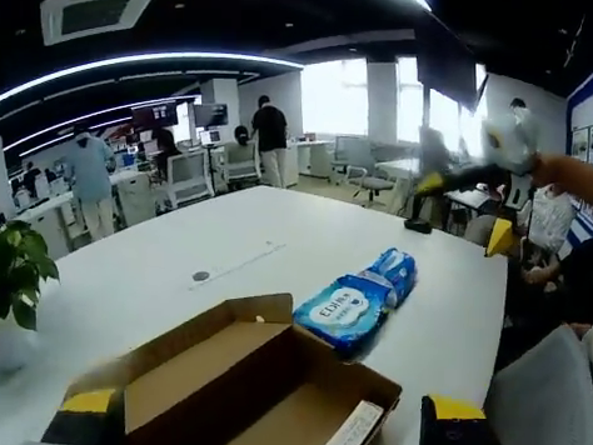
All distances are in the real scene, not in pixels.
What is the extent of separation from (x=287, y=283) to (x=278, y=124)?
128.84 inches

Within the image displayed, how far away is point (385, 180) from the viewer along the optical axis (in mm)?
3054

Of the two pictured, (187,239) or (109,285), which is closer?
(109,285)

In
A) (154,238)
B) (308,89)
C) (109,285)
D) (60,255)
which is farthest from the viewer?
(308,89)

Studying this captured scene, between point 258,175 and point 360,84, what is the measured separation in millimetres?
2851

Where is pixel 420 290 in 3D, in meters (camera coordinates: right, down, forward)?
(0.268, 0.133, 0.505)

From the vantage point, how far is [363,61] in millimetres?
4235

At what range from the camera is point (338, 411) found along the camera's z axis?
258 millimetres

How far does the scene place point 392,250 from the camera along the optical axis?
21.66 inches

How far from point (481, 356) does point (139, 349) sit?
54.4 cm

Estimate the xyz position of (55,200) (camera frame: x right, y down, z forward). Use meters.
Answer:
(-2.902, -0.471, 2.243)

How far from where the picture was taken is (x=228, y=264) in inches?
24.13

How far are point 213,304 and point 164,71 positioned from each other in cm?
528.4

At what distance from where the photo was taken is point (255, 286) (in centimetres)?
52.5

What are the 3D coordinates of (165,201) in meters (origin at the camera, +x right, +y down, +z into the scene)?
(-1.325, -0.258, 2.482)

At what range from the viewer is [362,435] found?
7.04 inches

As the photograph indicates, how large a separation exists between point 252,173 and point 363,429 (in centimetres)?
337.1

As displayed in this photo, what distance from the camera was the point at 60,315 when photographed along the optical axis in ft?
1.334

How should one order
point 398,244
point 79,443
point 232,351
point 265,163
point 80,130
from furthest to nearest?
point 265,163 > point 80,130 > point 398,244 > point 232,351 > point 79,443

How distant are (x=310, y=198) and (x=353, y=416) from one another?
38.13 inches

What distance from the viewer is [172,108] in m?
2.839

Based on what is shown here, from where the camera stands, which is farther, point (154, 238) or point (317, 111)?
point (317, 111)
